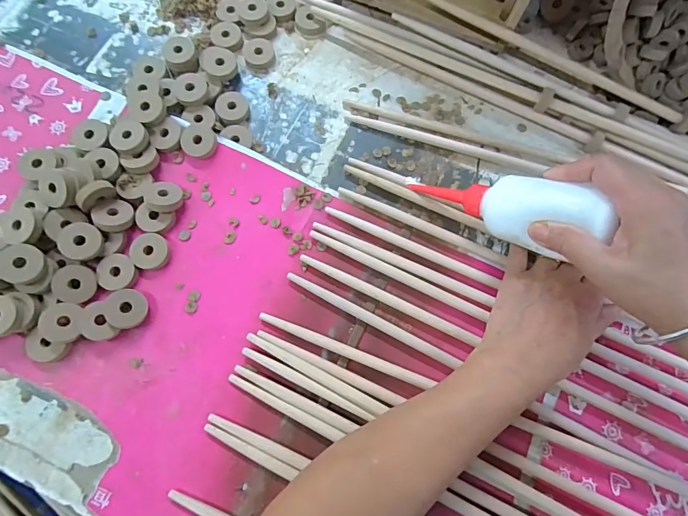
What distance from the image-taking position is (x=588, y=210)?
28.5 centimetres

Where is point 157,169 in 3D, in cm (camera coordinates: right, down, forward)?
(-19.0, -9.0, 39.2)

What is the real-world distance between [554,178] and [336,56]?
281 mm

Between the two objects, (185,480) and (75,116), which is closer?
(185,480)

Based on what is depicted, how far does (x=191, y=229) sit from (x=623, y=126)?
0.459 meters

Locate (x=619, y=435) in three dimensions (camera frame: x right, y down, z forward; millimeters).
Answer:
(251, 162, 350)

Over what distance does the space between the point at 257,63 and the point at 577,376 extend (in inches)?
18.25

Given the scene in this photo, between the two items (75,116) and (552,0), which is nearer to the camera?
(75,116)

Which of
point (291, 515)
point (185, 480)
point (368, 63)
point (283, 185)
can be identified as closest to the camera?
point (291, 515)

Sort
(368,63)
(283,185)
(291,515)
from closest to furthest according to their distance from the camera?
(291,515) < (283,185) < (368,63)

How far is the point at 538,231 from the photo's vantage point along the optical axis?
1.008 ft

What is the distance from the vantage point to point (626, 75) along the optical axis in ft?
1.393

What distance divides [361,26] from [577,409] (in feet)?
1.521

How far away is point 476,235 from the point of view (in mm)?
398

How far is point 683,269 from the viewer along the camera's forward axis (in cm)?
24.0

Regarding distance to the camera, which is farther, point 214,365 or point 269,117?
point 269,117

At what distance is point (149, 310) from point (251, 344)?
102mm

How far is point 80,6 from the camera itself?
1.450 feet

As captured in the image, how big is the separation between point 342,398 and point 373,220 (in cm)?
17.6

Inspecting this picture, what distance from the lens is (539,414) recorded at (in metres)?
0.352

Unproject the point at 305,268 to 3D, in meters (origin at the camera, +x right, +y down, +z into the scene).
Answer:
(-0.038, 0.010, 0.380)

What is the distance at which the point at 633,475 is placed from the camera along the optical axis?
0.341 metres

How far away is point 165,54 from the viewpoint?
1.362 ft
